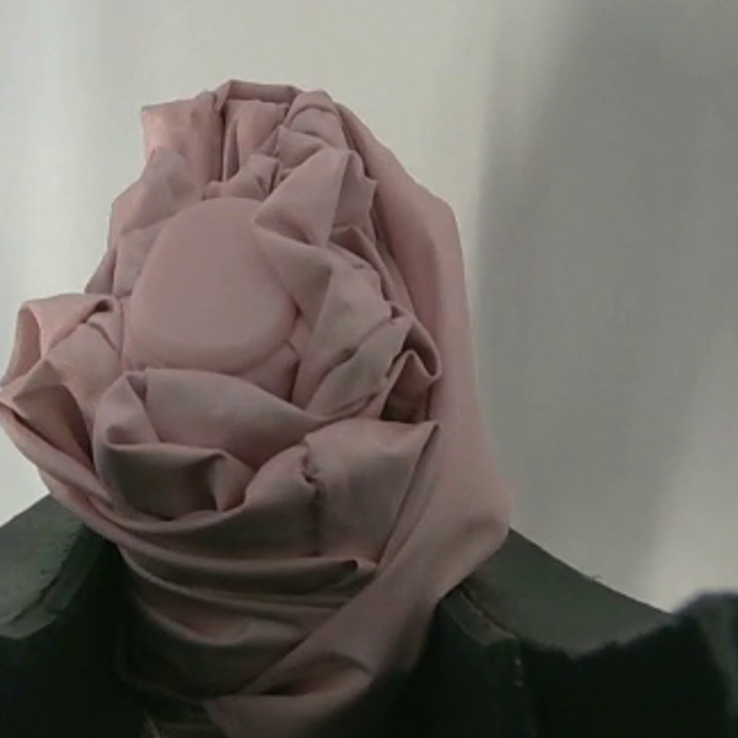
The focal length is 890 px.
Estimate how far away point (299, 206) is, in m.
0.096
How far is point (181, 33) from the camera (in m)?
0.361
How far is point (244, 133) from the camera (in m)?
0.108
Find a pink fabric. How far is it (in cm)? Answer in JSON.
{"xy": [247, 408], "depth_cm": 8.8}
